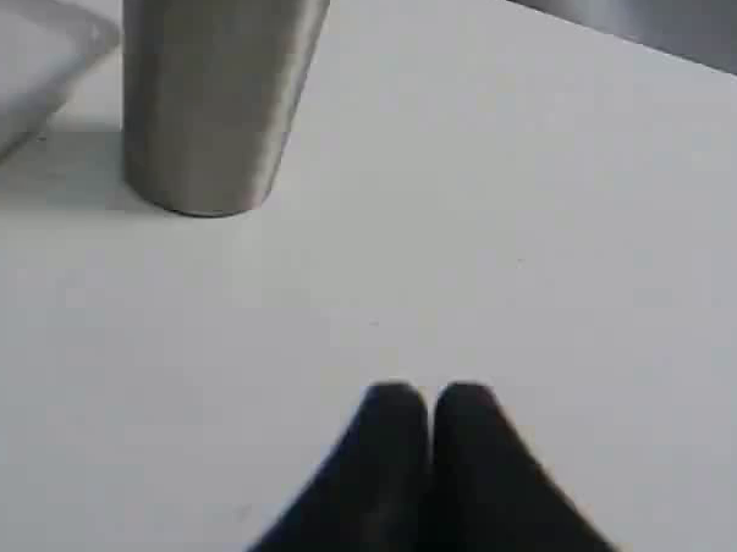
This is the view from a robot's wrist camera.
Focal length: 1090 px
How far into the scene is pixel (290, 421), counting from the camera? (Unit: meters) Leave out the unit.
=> 0.356
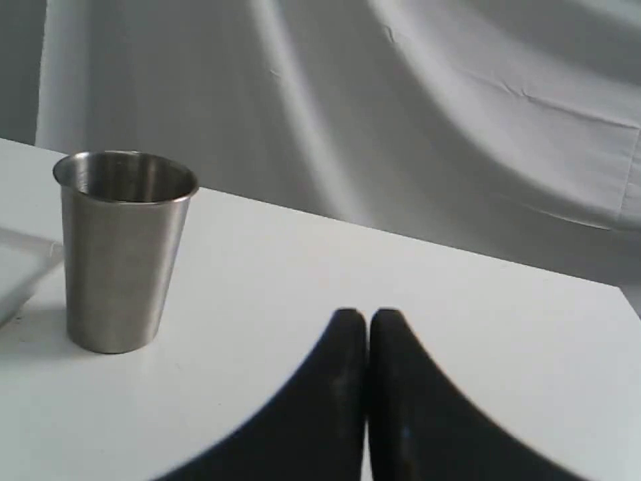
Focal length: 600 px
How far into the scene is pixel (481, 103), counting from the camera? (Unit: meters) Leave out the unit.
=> 1.362
